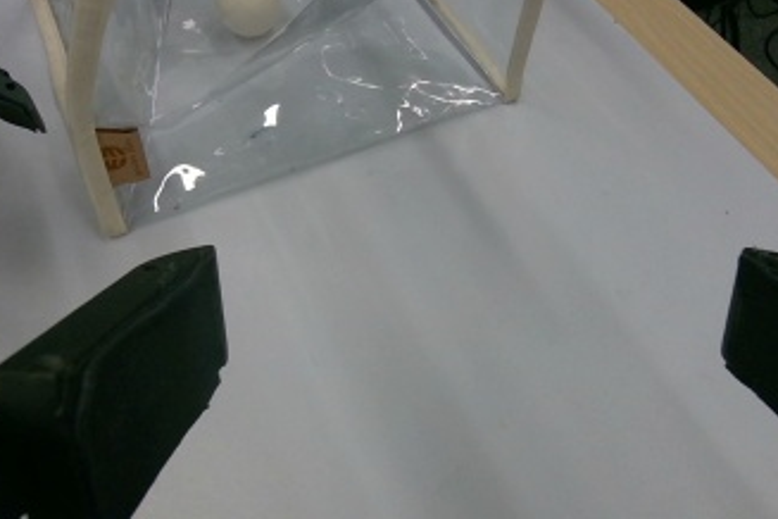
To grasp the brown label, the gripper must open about 0.7 inches.
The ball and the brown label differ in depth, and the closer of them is the brown label.
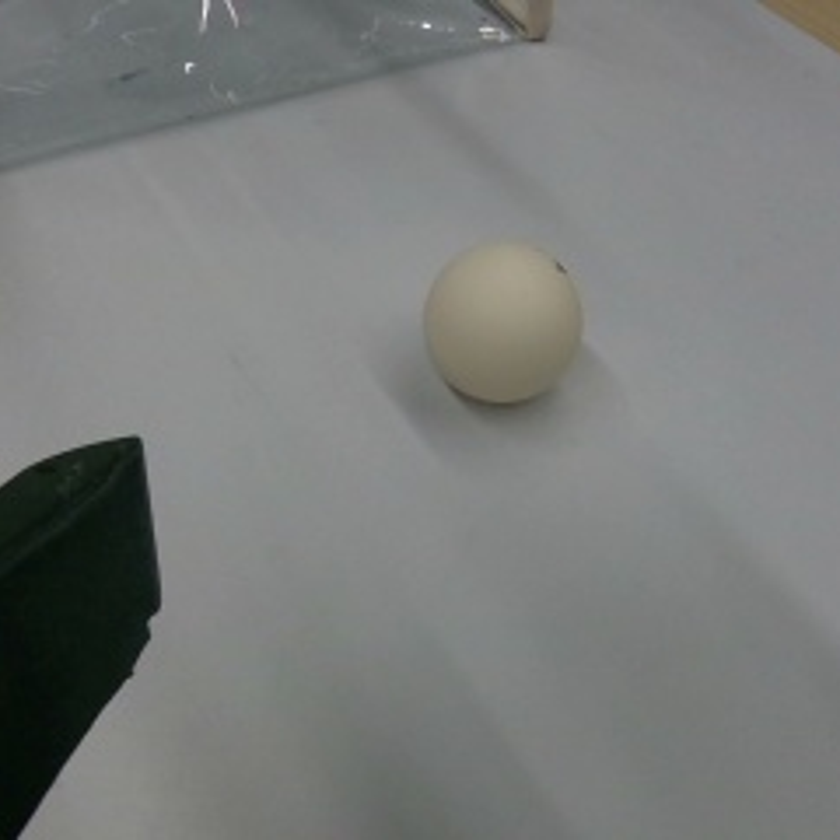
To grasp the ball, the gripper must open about 1.5 inches.
